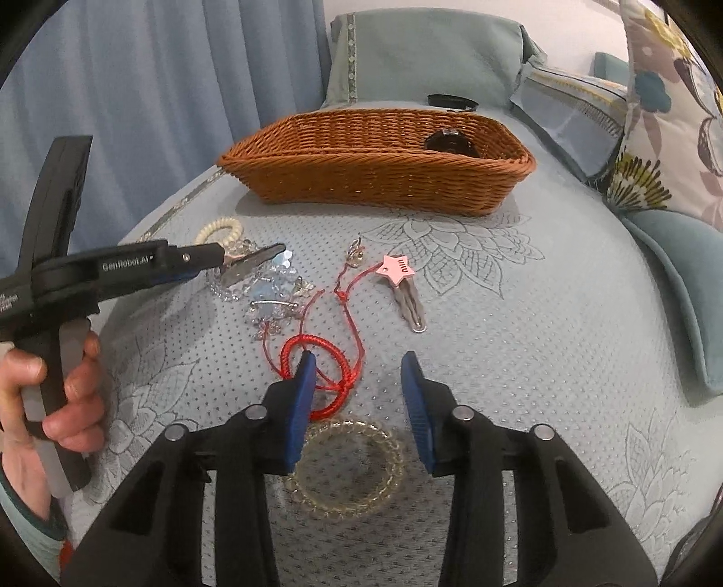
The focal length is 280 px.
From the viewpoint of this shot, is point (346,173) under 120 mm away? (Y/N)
N
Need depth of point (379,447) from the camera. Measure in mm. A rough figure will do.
Close to 110 mm.
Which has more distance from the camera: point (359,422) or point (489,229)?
The more distant is point (489,229).
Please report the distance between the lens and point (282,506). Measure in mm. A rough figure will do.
94 mm.
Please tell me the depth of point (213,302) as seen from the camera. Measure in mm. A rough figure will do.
Roughly 183 mm from the viewpoint.
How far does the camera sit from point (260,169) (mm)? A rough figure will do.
About 209 mm.
